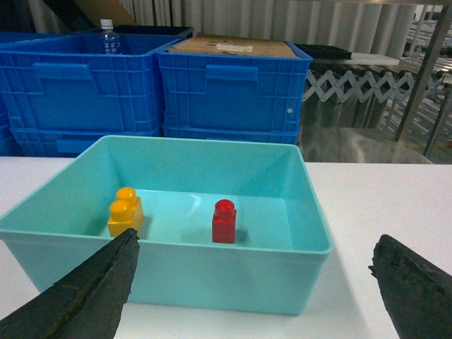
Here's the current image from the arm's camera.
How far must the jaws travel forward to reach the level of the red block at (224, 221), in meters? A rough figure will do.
Estimated 0.21 meters.

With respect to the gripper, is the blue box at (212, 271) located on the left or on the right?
Pretty sure it's left.

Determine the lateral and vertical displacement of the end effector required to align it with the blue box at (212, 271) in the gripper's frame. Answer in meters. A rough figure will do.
The in-plane displacement from the gripper axis to the blue box at (212, 271) amounts to 0.03 meters to the left and 0.14 meters down.

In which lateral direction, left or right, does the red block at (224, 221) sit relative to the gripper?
Hmm, left.

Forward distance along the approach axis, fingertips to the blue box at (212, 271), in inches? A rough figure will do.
That'd be 4 inches.

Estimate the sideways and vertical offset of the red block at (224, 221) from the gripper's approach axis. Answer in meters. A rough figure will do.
Go 0.02 meters to the left and 0.16 meters down.

